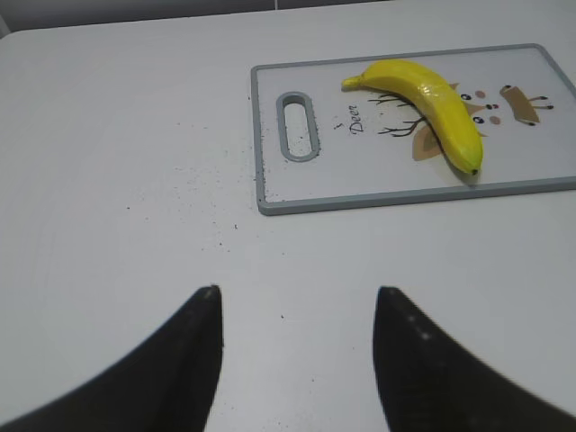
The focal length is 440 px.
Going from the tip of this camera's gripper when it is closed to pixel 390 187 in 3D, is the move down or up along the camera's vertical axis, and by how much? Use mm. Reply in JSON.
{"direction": "up", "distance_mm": 47}

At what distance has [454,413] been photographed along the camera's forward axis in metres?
0.07

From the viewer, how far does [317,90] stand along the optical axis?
50.2 centimetres

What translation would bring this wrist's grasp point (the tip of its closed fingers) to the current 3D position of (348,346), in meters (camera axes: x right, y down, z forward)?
(0.041, 0.072, 0.203)

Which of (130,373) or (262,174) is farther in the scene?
(262,174)

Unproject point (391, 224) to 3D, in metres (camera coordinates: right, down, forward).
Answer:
(0.090, 0.019, 0.388)

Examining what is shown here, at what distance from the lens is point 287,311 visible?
342mm

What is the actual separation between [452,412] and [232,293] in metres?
0.30

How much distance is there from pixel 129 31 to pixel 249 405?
0.53m

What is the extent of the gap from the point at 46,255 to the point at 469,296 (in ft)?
1.16

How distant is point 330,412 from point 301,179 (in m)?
0.20

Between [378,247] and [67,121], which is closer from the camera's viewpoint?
[378,247]

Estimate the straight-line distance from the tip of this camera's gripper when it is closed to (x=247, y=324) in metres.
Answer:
0.23

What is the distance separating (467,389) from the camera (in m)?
0.07

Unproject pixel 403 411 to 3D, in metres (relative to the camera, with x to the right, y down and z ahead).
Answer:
(0.024, 0.044, 0.095)

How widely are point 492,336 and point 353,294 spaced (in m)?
0.10

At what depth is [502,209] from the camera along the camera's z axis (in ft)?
1.29

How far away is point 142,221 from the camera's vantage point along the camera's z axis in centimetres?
40.5

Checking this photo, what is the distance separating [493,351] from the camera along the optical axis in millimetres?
315

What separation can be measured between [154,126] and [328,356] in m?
0.31

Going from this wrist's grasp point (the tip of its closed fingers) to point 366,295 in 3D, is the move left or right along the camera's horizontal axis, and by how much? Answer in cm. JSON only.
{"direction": "right", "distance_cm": 5.8}

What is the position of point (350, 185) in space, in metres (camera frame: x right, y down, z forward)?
(0.057, -0.016, 0.412)

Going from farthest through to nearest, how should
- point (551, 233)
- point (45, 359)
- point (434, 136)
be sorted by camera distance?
point (434, 136)
point (551, 233)
point (45, 359)

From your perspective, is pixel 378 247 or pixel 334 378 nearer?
pixel 334 378

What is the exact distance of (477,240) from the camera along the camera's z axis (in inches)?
14.68

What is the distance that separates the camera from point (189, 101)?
1.678 ft

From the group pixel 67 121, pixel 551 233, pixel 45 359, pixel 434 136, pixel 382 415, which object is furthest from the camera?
pixel 67 121
